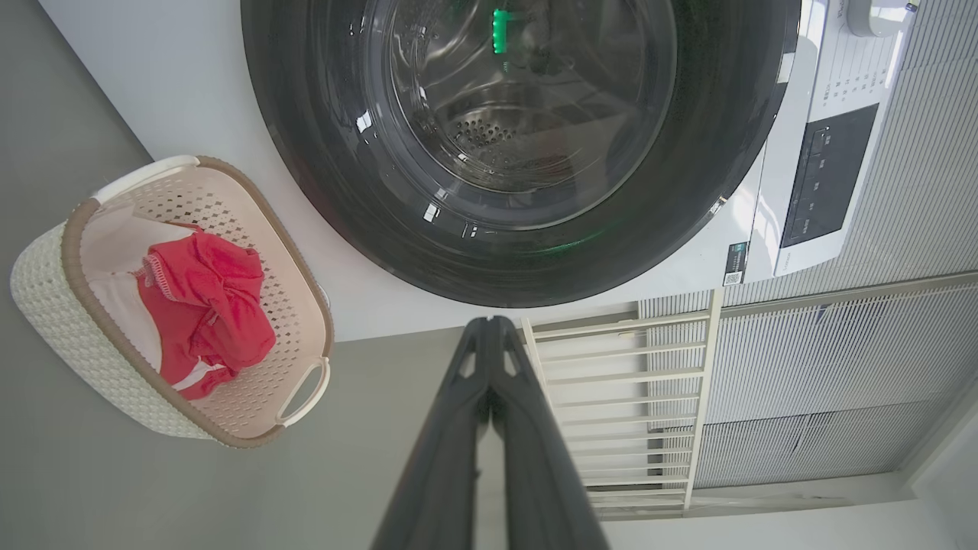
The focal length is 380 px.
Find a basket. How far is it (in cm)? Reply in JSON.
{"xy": [188, 189], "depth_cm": 41.1}
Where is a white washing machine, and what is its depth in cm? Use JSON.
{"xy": [545, 161], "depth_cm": 41.8}
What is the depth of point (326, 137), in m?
0.364
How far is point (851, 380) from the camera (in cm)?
168.9
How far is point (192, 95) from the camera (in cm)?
38.5
